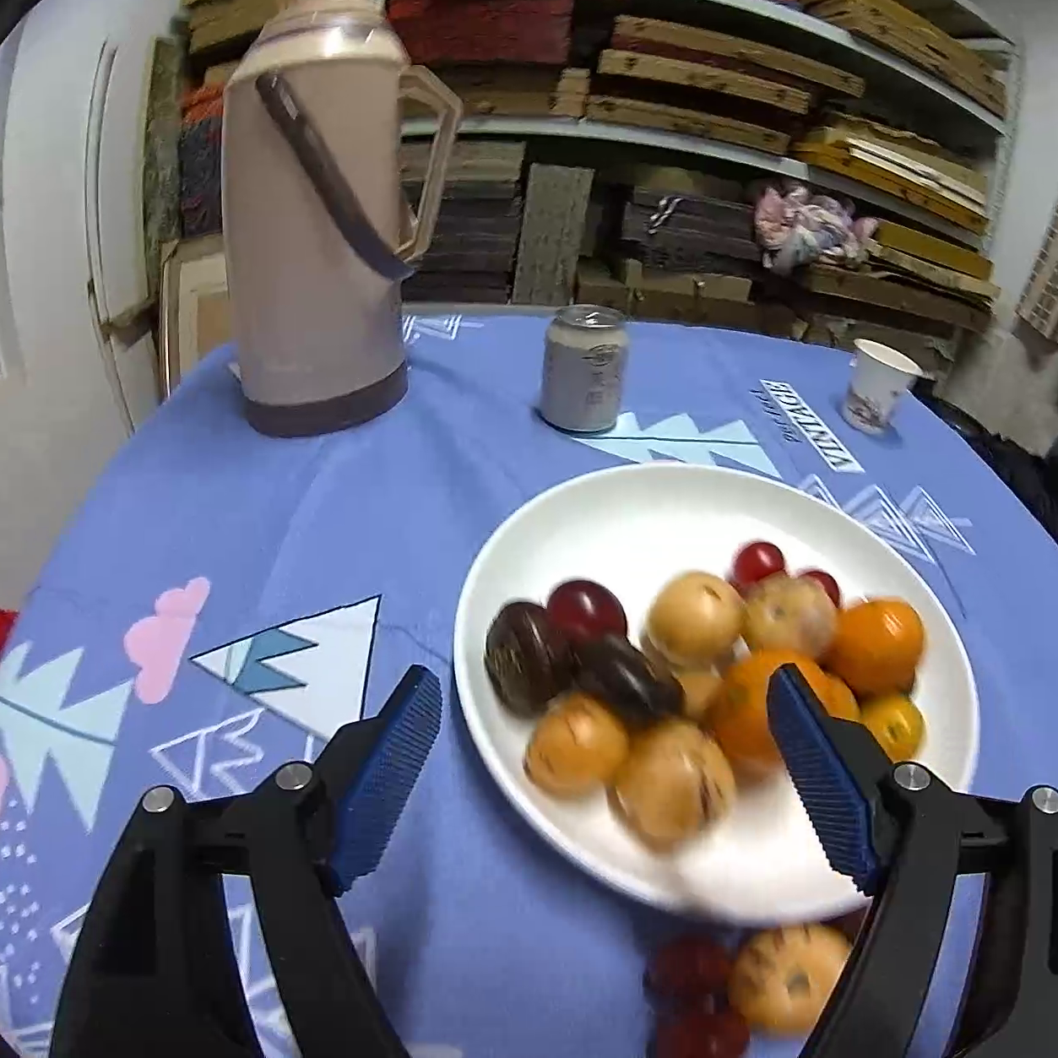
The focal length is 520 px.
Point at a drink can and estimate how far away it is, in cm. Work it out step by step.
Location: (584, 371)
Opposite edges: (542, 365), (624, 375)
Size in pixels = √((624 − 542)² + (375 − 365)²) = 83 px
Actual size ≈ 6.2 cm
Depth = focal length × actual size / size in pixels = 520 × 6.2 / 83 = 38.8 cm
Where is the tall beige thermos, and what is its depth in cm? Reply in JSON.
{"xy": [312, 240], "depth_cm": 27.5}
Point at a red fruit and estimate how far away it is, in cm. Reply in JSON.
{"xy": [692, 970], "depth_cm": 12.5}
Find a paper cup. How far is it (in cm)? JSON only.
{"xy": [878, 387], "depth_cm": 46.0}
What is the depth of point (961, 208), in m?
1.074
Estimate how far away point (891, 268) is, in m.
1.179
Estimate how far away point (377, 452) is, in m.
0.357
